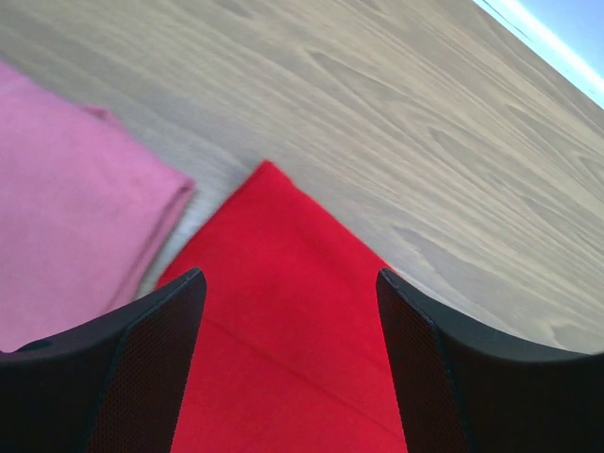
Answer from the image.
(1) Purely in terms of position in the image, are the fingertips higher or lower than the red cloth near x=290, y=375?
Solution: higher
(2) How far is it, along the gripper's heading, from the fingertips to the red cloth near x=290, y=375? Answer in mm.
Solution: 11 mm
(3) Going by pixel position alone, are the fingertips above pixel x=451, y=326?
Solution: yes
